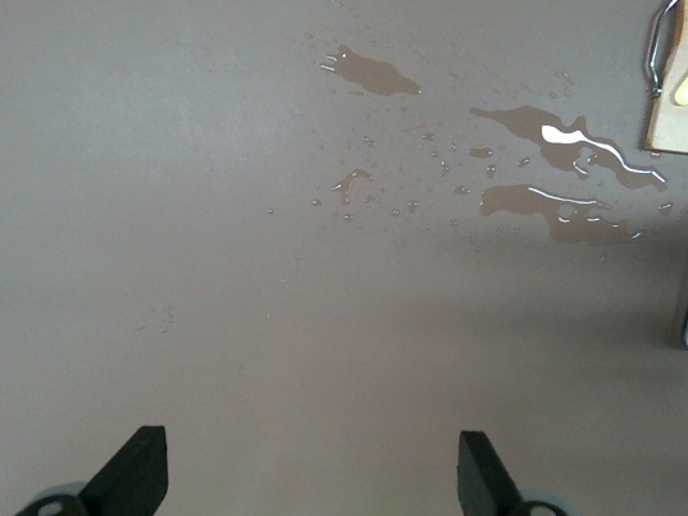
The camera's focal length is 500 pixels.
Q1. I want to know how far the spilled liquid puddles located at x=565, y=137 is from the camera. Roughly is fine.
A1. Approximately 59 cm.

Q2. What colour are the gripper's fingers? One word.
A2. Black

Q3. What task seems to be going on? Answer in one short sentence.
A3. The gripper may be about to wipe up spilled liquid.

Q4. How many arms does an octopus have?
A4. Eight arms

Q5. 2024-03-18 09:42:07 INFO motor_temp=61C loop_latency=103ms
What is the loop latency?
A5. 103 ms

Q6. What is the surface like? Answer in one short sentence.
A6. It is a smooth, plain grey-brown surface that is wet in places.

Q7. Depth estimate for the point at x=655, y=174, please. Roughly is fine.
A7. Approximately 60 cm.

